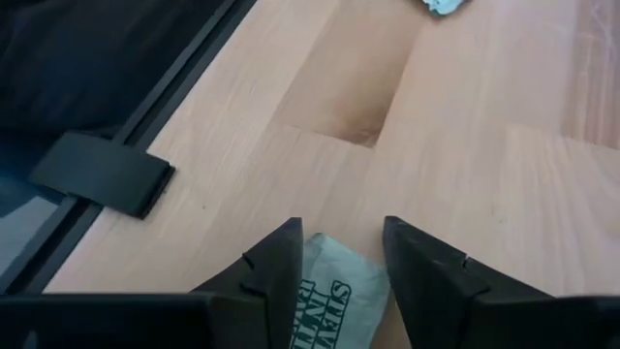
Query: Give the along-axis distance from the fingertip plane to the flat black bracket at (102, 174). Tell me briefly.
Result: About 1.4 cm.
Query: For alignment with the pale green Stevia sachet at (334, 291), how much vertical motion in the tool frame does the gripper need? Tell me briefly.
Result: Looks like 1.1 cm down.
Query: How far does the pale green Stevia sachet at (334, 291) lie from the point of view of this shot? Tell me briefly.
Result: 9.6 cm.
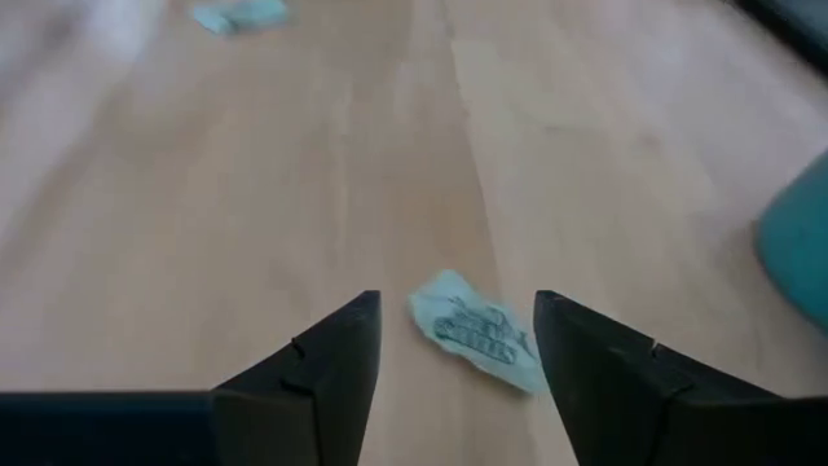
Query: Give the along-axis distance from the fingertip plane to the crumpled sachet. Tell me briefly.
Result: About 3.6 cm.
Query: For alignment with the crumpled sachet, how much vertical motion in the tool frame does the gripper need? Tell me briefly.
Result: Looks like 3.2 cm down.
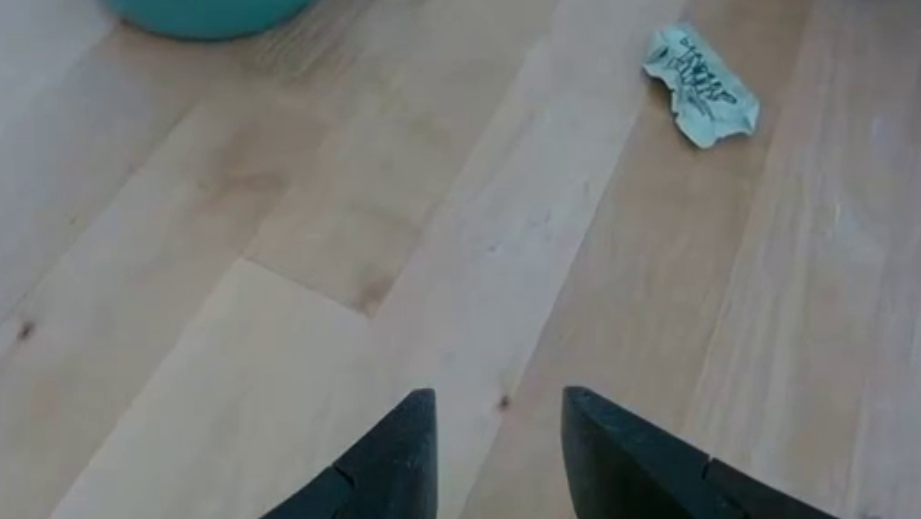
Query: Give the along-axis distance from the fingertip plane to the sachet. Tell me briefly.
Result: About 13.5 cm.
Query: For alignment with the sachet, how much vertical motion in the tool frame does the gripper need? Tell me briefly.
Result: Looks like 5.7 cm up.
